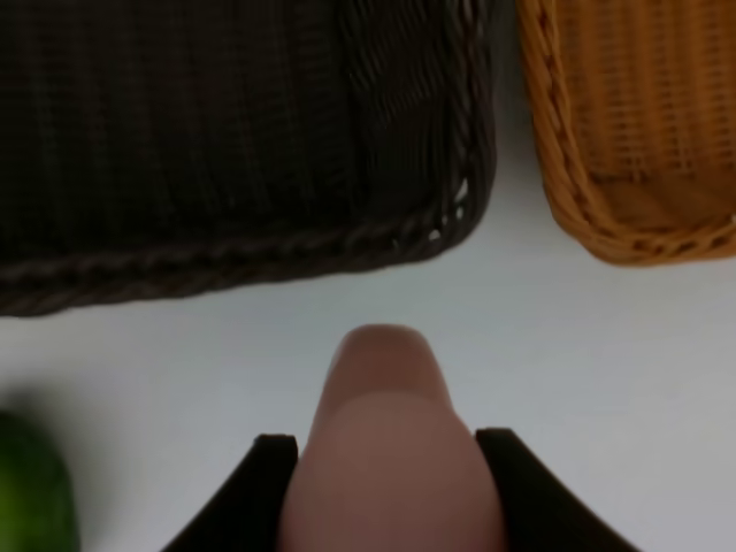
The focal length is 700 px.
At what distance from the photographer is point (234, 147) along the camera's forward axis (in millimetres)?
304

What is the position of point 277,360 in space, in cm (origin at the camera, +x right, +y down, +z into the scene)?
(-3.7, 3.7, 29.0)

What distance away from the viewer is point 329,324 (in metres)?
0.293

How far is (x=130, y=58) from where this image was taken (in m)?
0.300

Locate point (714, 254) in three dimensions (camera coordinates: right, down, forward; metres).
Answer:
(0.133, -0.007, 0.270)

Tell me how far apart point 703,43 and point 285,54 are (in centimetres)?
18.1

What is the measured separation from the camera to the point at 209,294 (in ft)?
0.944

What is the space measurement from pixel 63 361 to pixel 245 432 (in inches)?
3.07

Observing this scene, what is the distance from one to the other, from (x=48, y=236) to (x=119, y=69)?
0.077 metres

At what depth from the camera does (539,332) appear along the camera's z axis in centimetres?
30.1

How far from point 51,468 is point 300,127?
0.173 meters

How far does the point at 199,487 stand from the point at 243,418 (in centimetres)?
3.2

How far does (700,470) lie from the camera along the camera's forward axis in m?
0.305

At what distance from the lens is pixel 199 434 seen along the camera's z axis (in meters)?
0.287

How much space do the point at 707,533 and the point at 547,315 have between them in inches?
4.59

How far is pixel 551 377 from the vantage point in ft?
0.987

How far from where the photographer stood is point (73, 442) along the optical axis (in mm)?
284

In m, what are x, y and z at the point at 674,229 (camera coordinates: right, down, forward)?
(0.119, -0.016, 0.272)
